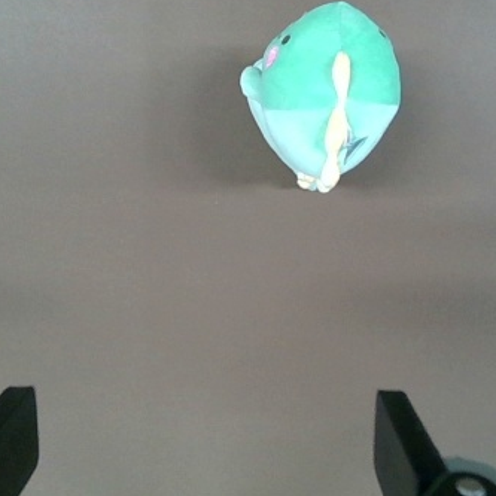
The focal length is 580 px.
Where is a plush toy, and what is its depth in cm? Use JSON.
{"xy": [323, 88], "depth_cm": 39.4}
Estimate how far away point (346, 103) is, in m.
0.392
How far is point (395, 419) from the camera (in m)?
0.131
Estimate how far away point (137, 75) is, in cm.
56.8
